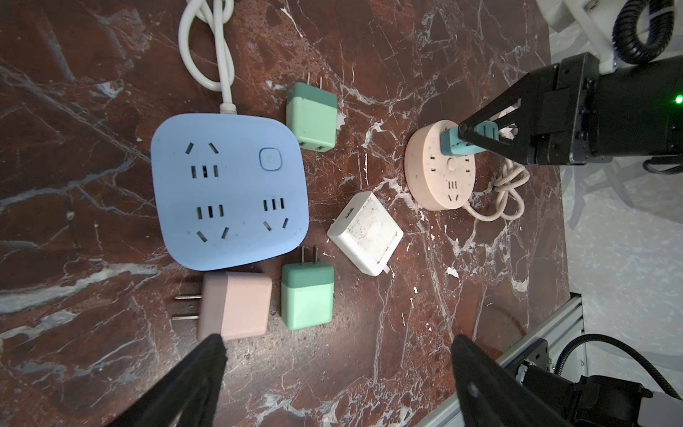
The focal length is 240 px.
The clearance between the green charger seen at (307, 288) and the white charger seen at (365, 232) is 17 mm.
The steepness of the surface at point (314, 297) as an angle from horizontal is 3°.
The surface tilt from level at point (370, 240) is 2°.
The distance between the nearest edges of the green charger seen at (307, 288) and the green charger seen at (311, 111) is 80 mm.
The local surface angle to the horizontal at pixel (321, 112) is 3°.
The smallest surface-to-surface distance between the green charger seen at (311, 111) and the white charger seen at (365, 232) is 47 mm.
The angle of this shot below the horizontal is 60°.
